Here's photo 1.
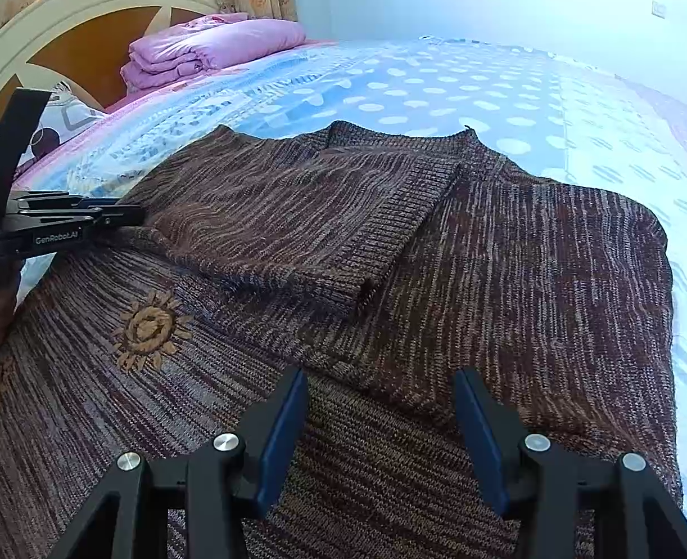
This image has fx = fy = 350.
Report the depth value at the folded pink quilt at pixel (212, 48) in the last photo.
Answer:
0.768m
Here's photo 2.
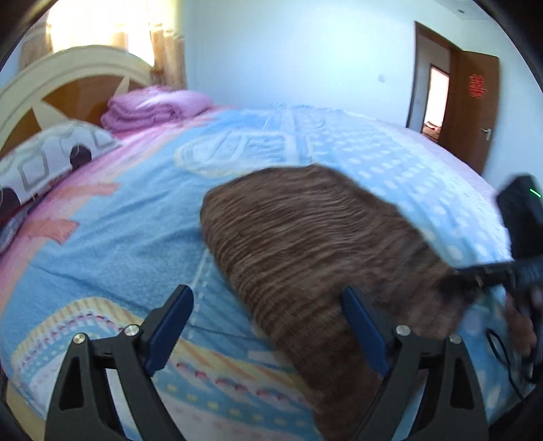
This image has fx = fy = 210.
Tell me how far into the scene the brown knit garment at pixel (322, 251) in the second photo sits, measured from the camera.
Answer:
0.134m
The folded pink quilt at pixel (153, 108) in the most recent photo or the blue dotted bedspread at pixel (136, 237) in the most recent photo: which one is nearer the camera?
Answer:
the blue dotted bedspread
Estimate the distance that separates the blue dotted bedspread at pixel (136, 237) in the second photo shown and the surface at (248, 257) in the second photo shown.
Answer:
0.137m
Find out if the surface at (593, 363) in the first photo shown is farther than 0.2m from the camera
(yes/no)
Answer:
no
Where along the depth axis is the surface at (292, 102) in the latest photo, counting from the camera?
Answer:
1.787m
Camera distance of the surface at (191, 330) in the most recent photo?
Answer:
0.126m
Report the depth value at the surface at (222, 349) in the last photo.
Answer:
0.119m
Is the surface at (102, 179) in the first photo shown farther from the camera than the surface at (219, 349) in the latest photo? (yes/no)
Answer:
yes
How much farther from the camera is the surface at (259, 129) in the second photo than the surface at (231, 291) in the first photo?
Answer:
0.406m
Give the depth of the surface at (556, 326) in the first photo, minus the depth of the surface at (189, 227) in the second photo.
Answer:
-0.092m
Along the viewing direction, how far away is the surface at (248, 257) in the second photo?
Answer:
0.137m
